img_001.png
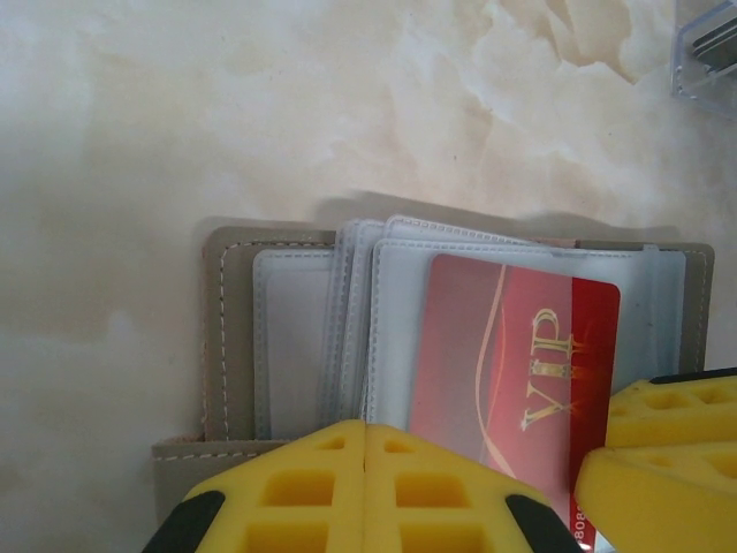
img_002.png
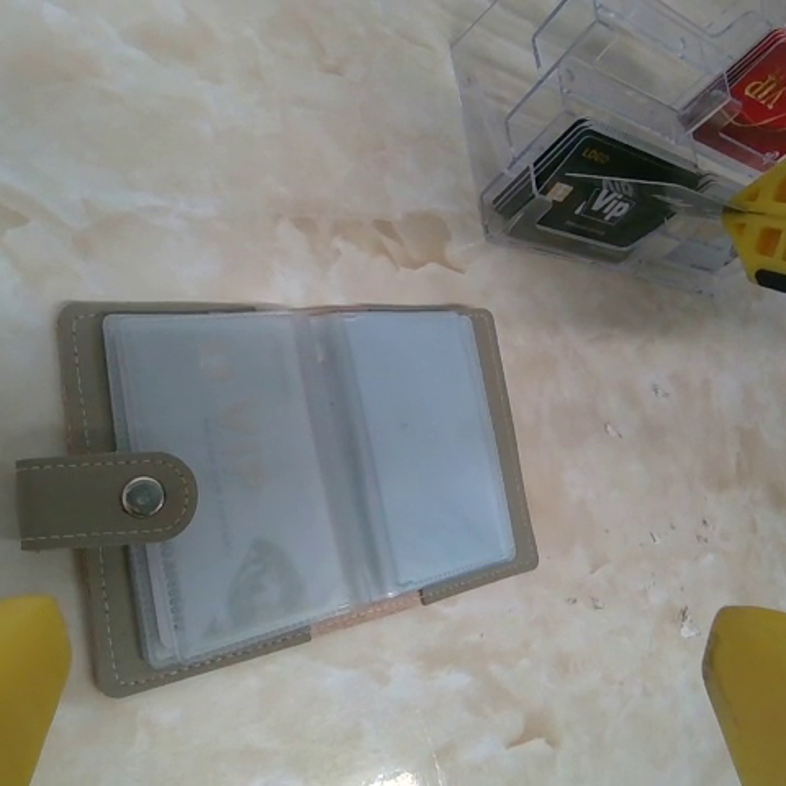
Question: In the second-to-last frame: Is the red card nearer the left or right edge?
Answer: Right

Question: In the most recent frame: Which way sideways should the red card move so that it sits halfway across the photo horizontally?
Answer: Left

